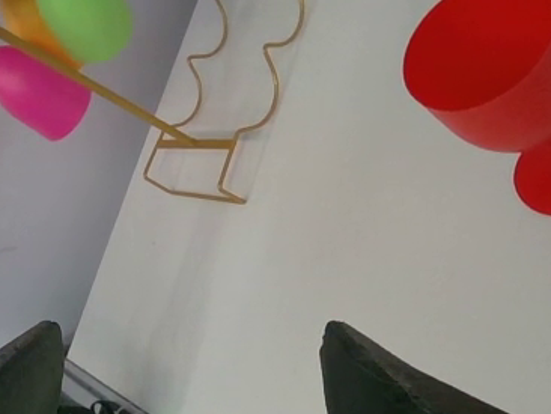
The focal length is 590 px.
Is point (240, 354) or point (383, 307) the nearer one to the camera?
point (383, 307)

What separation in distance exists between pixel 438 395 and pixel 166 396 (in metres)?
0.593

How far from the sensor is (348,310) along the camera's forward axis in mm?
528

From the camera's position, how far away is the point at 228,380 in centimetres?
59.0

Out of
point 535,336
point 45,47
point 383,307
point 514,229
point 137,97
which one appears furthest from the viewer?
point 137,97

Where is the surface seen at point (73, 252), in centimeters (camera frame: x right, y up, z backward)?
(-31.3, -6.9, -87.9)

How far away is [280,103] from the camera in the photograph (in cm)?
69.6

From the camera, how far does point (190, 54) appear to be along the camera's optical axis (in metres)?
0.873

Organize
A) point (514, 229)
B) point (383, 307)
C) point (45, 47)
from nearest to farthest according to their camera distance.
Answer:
point (514, 229) → point (383, 307) → point (45, 47)

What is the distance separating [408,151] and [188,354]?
315mm

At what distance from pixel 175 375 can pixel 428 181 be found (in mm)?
342

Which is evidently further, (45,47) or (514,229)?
(45,47)

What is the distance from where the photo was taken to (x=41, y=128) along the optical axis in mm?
624

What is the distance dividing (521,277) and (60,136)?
1.550 ft

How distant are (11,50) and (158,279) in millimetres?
317

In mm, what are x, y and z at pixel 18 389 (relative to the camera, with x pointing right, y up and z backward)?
(-48, -34, -102)

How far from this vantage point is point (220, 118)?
763 mm

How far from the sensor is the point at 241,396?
569 mm

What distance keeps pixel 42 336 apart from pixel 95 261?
2.687 feet

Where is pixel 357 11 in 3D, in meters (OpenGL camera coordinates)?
(0.085, 0.208, -0.667)

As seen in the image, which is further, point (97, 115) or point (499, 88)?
point (97, 115)

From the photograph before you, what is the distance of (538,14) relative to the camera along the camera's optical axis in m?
0.349

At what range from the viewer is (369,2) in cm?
66.0
